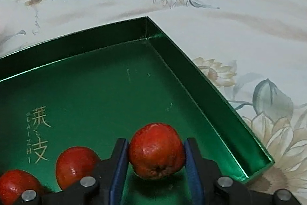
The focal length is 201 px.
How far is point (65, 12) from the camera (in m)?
0.31
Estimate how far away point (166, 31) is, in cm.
26.5
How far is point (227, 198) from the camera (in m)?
0.07
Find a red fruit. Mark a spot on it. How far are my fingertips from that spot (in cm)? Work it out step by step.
Where the fingertips would meet: at (157, 146), depth ≈ 12.9 cm
Red fruit: at (157, 155), depth ≈ 10.2 cm
Ahead = object depth − fingertip depth = 10.2 − 12.9 = -2.7 cm
Right of the fingertips ≈ 0.0 cm
Down from the fingertips ≈ -0.3 cm
Distance = √(ahead² + right² + down²) = √((-2.7)² + 0.0² + (-0.3)²) = 2.7 cm
